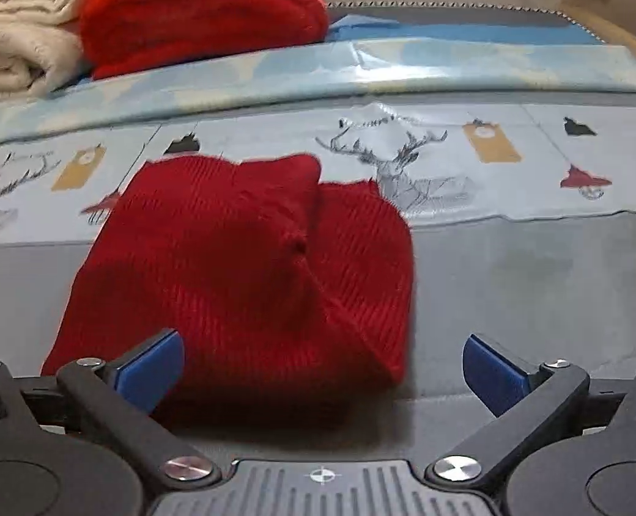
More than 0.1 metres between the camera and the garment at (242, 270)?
yes
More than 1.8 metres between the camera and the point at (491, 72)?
no
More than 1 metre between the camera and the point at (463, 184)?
no
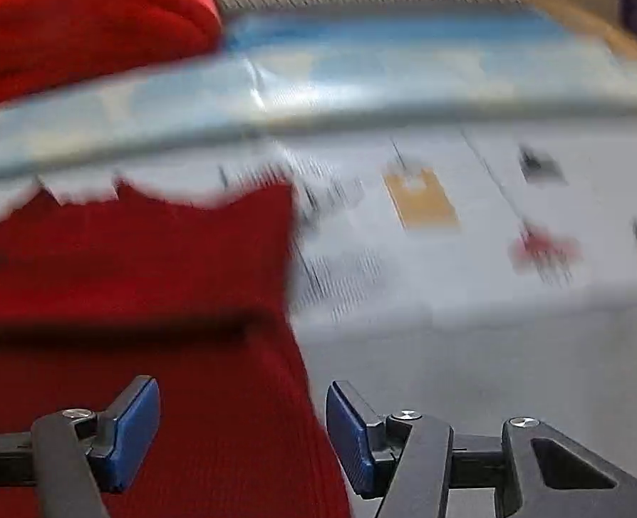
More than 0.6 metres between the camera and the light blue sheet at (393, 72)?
yes
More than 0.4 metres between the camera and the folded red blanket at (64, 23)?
yes
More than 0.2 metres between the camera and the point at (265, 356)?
yes
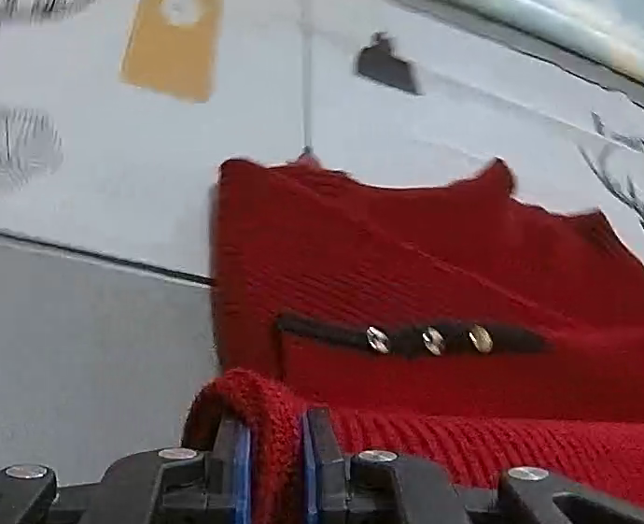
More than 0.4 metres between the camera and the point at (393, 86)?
yes
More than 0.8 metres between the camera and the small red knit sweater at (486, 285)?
no
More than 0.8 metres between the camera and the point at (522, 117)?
no
